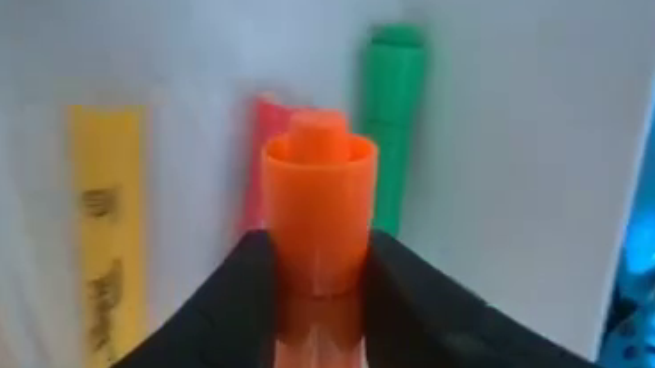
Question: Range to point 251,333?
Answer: About 7.0 centimetres

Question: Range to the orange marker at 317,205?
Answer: About 9.1 centimetres

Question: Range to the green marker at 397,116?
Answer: About 17.2 centimetres

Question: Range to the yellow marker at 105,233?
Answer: About 14.8 centimetres

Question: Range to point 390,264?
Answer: About 9.2 centimetres

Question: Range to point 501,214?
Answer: About 16.9 centimetres

